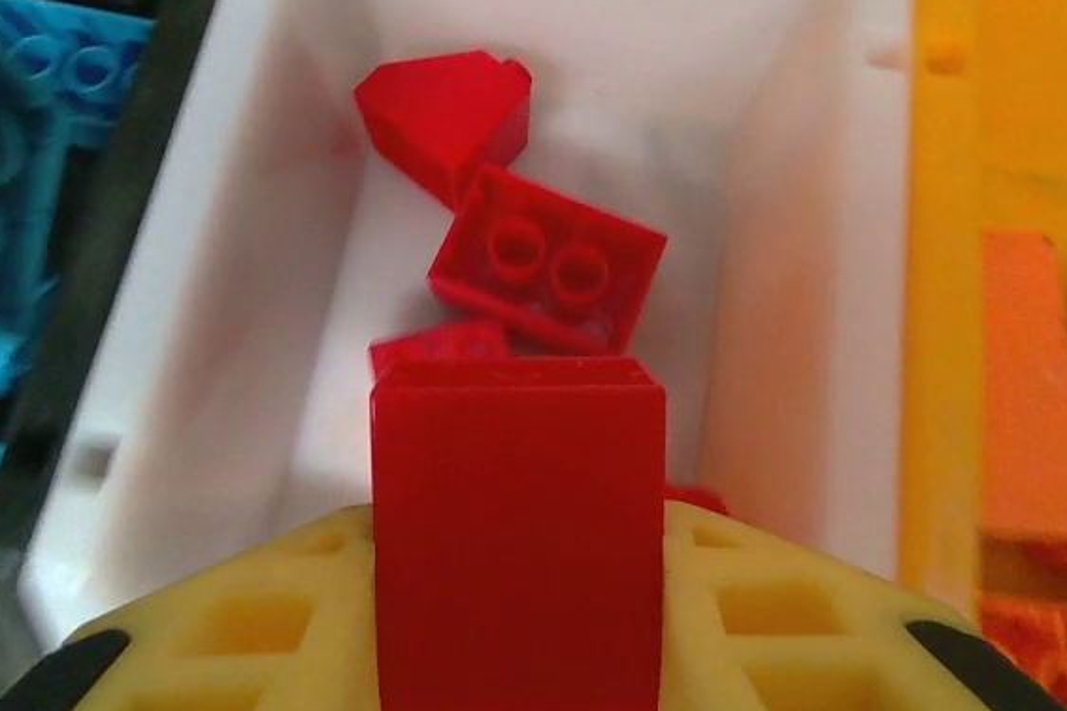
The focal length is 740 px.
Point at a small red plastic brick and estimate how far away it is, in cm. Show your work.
Location: (443, 117)
Opposite edges: (390, 160), (511, 60)
Size in the image = sqrt((511 - 390)^2 + (160 - 60)^2) = 157 px
Real size: about 4.1 cm
Depth = focal length * real size / size in the image = 740 * 4.1 / 157 = 19.3 cm
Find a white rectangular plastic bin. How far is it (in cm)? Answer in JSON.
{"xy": [707, 23], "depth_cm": 16.8}
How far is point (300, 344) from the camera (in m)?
0.17
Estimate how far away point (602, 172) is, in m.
0.20
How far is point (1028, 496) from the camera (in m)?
0.14
